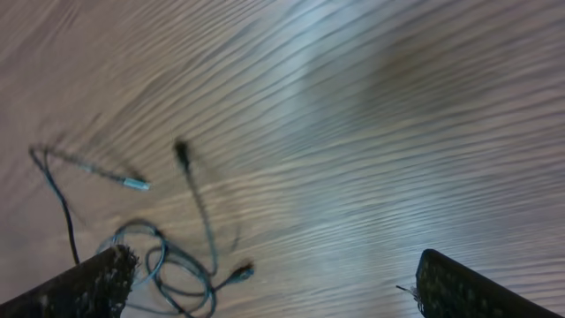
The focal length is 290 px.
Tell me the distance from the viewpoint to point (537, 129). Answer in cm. 21.3
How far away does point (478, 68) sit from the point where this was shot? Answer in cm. 20.6
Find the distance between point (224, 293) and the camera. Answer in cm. 38.1
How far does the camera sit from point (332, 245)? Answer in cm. 30.3
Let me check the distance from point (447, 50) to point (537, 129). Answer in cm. 9.1
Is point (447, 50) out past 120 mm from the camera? yes
